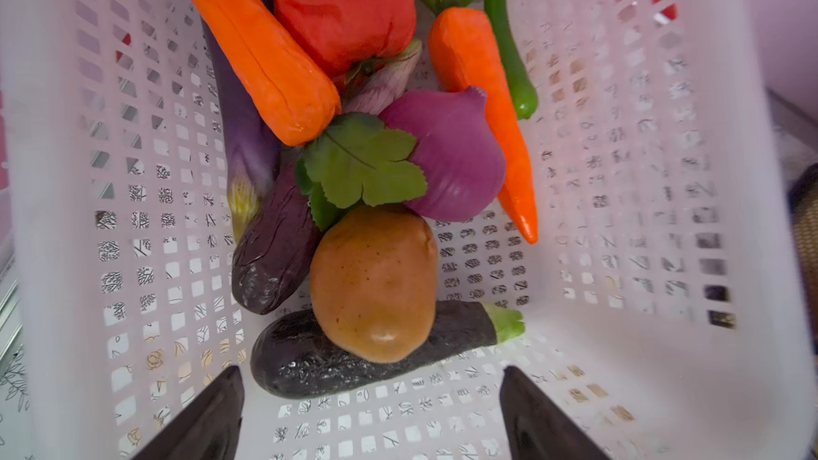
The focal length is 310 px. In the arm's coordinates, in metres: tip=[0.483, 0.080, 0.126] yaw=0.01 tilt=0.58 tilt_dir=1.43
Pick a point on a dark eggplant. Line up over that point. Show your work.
Dark eggplant: at (301, 366)
Spot straight below the gripper: (363, 350)
Error right in the picture ≈ -0.027 m
Error up in the picture ≈ -0.017 m
Picture right, in the arm's axes = (cos(yaw), sin(yaw)) = (cos(0.01), sin(0.01)) = (1.000, 0.010)
Picture up, in the arm's axes = (-sin(yaw), cos(yaw)) = (-0.010, 1.000)
Move = error right × picture right + error up × picture up = -0.027 × (1.000, 0.010) + (-0.017) × (-0.010, 1.000) = (-0.027, -0.017) m
Target = tip + move = (0.483, 0.080) + (-0.027, -0.017) = (0.456, 0.063) m
Length of the move = √((-0.027)² + (-0.017)²) = 0.032 m
Lined up already (within 0.02 m)? 0.032 ≥ 0.02, so no
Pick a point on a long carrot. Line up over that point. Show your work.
Long carrot: at (465, 55)
Spot straight below the gripper: (363, 350)
Error right in the picture ≈ 0.062 m
Error up in the picture ≈ 0.138 m
Picture right, in the arm's axes = (cos(yaw), sin(yaw)) = (cos(0.01), sin(0.01)) = (1.000, 0.010)
Picture up, in the arm's axes = (-sin(yaw), cos(yaw)) = (-0.010, 1.000)
Move = error right × picture right + error up × picture up = 0.062 × (1.000, 0.010) + 0.138 × (-0.010, 1.000) = (0.061, 0.139) m
Target = tip + move = (0.483, 0.080) + (0.061, 0.139) = (0.544, 0.219) m
Length of the move = √(0.061² + 0.139²) = 0.152 m
Lined up already (within 0.02 m)? 0.152 ≥ 0.02, so no
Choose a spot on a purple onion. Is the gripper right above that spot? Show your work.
Purple onion: at (459, 155)
Spot straight below the gripper: (363, 350)
Error right in the picture ≈ 0.046 m
Error up in the picture ≈ 0.077 m
Picture right, in the arm's axes = (cos(yaw), sin(yaw)) = (cos(0.01), sin(0.01)) = (1.000, 0.010)
Picture up, in the arm's axes = (-sin(yaw), cos(yaw)) = (-0.010, 1.000)
Move = error right × picture right + error up × picture up = 0.046 × (1.000, 0.010) + 0.077 × (-0.010, 1.000) = (0.045, 0.077) m
Target = tip + move = (0.483, 0.080) + (0.045, 0.077) = (0.528, 0.157) m
Length of the move = √(0.045² + 0.077²) = 0.089 m
Lined up (within 0.02 m)? 0.089 ≥ 0.02, so no
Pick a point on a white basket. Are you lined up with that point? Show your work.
White basket: at (650, 144)
Spot straight below the gripper: (363, 350)
Error right in the picture ≈ 0.134 m
Error up in the picture ≈ 0.081 m
Picture right, in the arm's axes = (cos(yaw), sin(yaw)) = (cos(0.01), sin(0.01)) = (1.000, 0.010)
Picture up, in the arm's axes = (-sin(yaw), cos(yaw)) = (-0.010, 1.000)
Move = error right × picture right + error up × picture up = 0.134 × (1.000, 0.010) + 0.081 × (-0.010, 1.000) = (0.133, 0.082) m
Target = tip + move = (0.483, 0.080) + (0.133, 0.082) = (0.616, 0.162) m
Length of the move = √(0.133² + 0.082²) = 0.156 m
Lined up (within 0.02 m)? 0.156 ≥ 0.02, so no
